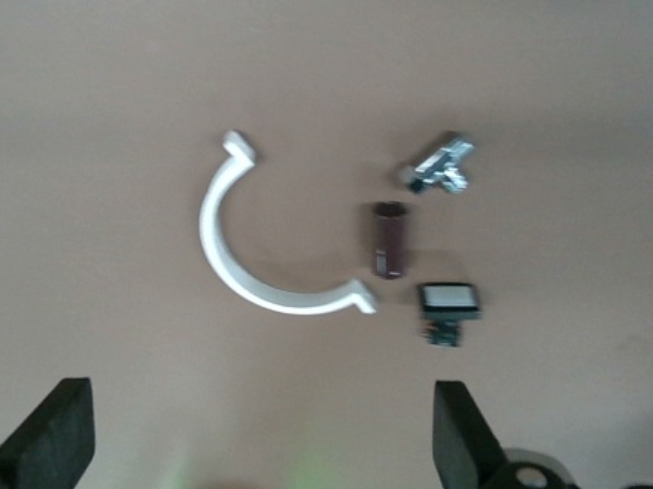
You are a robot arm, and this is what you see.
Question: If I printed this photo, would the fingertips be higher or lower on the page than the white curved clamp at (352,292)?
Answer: lower

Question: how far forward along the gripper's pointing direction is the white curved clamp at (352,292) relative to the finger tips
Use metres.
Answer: 0.344 m

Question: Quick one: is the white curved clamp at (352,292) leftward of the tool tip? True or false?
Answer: false

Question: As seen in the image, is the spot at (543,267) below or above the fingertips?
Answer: above

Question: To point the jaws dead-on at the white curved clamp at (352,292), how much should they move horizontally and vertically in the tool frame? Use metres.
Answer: right: 0.056 m / down: 0.055 m

